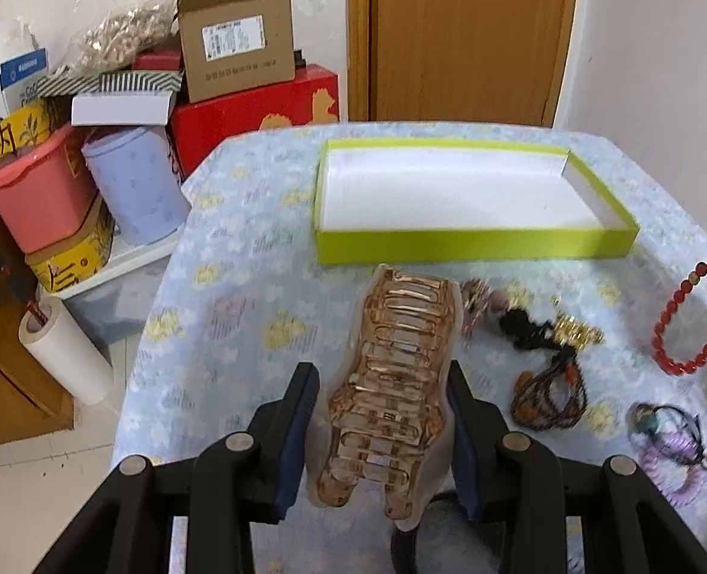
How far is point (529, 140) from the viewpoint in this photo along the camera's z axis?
435 millimetres

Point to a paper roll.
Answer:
[63,349]

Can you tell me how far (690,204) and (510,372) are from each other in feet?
4.293

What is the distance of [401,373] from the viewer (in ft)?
0.321

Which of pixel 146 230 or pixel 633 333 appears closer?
pixel 633 333

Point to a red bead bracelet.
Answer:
(694, 325)

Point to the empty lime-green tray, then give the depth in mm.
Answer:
(478,245), 256 mm

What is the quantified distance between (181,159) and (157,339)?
643 mm

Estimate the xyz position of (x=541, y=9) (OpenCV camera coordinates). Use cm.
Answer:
(64.1, -97.0, 89.2)

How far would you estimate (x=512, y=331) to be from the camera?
21.1cm

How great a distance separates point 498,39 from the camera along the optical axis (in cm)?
93.9

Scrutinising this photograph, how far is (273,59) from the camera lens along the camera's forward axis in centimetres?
67.9

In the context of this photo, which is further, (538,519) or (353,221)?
(353,221)

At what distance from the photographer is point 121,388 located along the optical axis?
746mm

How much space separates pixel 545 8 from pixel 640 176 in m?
1.009

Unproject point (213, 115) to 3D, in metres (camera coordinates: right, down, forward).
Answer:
(-0.305, -0.364, 0.692)

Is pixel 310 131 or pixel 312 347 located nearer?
pixel 312 347

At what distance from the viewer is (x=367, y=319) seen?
4.38 inches

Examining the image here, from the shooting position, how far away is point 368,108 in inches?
39.22

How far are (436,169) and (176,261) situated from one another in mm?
269

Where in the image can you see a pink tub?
(39, 200)
